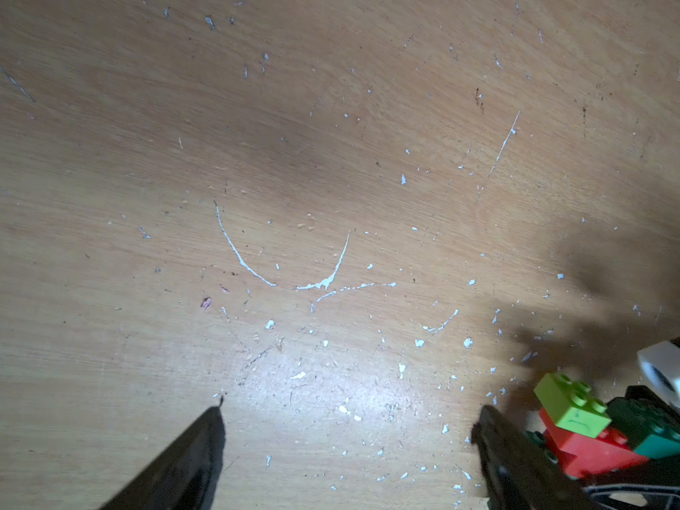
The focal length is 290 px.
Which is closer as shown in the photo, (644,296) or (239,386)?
(239,386)

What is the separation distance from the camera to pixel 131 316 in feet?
0.63

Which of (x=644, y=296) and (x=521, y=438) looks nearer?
(x=521, y=438)

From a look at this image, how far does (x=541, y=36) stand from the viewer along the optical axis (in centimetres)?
25.2

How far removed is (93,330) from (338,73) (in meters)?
0.24

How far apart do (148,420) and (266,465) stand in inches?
3.70

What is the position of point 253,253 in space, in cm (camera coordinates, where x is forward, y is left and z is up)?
(20.9, 6.3, 0.1)

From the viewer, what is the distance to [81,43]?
172 millimetres

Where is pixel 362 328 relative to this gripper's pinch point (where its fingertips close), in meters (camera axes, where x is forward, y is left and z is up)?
(0.142, -0.019, -0.006)

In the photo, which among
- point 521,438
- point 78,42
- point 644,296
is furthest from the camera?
point 644,296

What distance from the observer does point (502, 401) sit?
11.12 inches

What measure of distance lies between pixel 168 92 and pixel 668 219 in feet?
1.64

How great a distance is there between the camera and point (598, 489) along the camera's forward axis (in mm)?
228

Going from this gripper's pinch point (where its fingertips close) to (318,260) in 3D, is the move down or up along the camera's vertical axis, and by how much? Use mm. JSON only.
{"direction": "up", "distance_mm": 47}

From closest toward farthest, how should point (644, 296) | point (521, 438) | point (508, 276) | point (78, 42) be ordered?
point (521, 438) < point (78, 42) < point (508, 276) < point (644, 296)

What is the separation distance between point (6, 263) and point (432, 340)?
0.994 feet

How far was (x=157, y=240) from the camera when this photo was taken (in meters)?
0.19

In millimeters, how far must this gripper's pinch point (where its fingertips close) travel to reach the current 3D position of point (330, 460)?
185

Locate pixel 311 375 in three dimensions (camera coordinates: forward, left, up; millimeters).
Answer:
(230, 23, -91)

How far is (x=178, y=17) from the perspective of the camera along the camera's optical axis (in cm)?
18.3

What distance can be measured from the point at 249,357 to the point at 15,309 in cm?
14.4

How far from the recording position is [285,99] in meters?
0.20

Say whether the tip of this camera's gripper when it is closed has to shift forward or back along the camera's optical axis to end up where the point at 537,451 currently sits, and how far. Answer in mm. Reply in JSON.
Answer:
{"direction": "back", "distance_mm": 24}

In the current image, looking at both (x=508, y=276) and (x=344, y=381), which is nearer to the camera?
(x=344, y=381)

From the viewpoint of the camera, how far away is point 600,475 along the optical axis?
22.9 cm

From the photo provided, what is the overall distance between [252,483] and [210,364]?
10.0 centimetres

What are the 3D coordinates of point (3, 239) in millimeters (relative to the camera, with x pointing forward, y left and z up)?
(172, 202, 9)
